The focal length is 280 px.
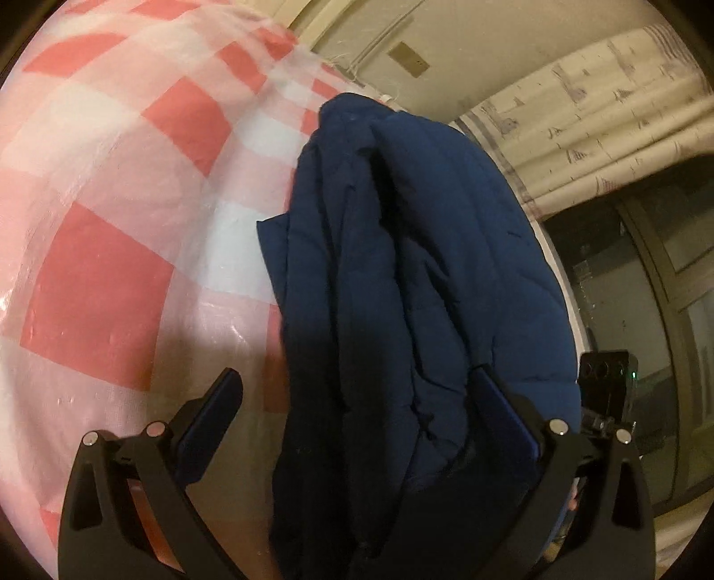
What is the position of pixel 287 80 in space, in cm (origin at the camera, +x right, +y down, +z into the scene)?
(-7.1, -22.1, 21.5)

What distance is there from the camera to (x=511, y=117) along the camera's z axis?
0.754 meters

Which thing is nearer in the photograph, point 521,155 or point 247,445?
point 247,445

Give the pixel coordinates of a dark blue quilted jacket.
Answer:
(402, 277)

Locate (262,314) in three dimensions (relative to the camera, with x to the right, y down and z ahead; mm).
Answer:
(-42, 9, 119)

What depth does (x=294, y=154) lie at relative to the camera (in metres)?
0.180

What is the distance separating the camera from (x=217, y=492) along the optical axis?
2.88 inches

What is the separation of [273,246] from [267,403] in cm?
7.6

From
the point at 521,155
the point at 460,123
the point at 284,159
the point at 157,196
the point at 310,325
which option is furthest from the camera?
the point at 460,123

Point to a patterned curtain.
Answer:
(603, 125)

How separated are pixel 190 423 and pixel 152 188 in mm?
84

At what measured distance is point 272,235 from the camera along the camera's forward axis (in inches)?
5.34

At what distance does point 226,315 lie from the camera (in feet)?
0.343

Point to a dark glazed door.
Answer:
(661, 290)

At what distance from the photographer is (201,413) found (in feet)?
0.237

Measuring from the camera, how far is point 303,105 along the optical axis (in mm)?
221

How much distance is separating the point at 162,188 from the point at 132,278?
0.129 feet

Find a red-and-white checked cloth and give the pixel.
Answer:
(112, 179)

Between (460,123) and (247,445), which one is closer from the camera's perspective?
(247,445)

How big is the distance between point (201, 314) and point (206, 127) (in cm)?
9.6

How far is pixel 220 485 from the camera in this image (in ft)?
0.249
